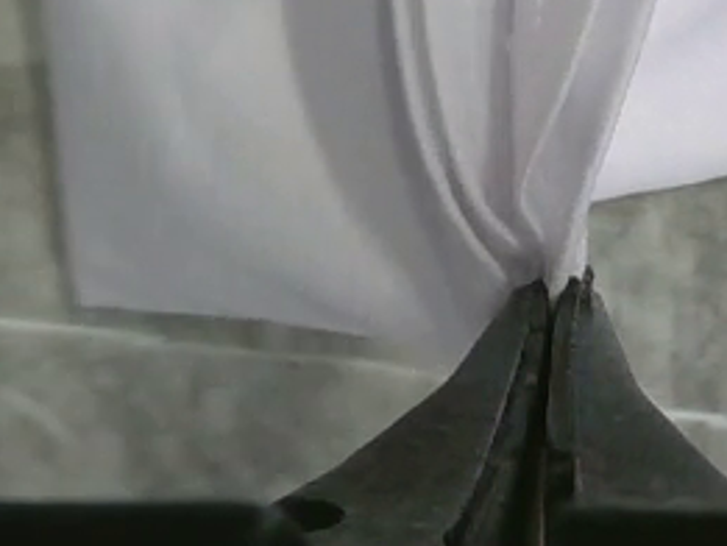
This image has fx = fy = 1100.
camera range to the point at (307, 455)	9.5 inches
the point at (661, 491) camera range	3.1 inches
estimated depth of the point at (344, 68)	6.5 inches
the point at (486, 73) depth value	5.8 inches
